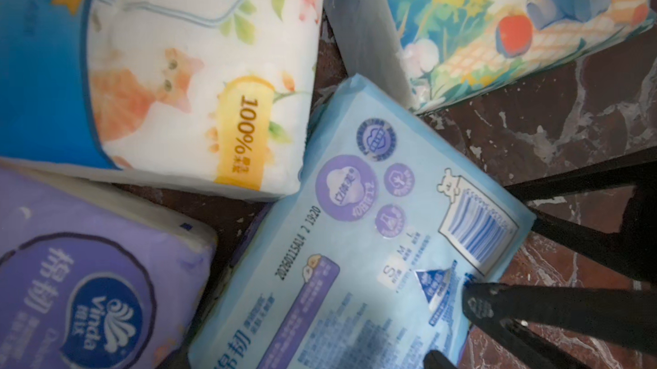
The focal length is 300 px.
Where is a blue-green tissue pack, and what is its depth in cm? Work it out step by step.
Pixel: (397, 225)
Edges: (248, 247), (458, 357)
Apparent span = √((458 − 248)² + (357 − 247)²) = 237 px
Actual span ≈ 9.1 cm
Depth = focal length × actual span ÷ apparent span = 300 × 9.1 ÷ 237 = 11.5 cm
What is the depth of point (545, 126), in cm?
19.9
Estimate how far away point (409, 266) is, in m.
0.111
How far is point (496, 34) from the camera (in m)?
0.121
